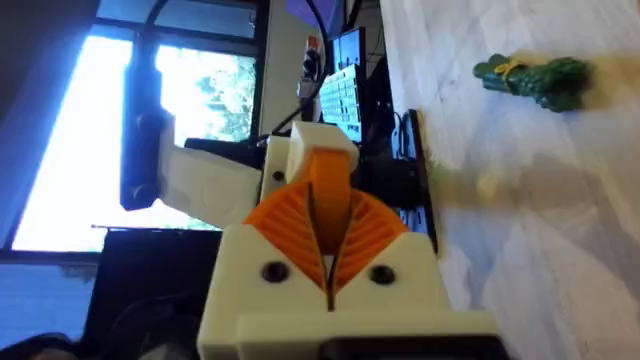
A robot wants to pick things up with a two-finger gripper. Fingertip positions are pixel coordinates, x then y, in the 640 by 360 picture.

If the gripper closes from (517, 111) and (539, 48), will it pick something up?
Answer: Yes

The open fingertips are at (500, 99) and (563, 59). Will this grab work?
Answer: No

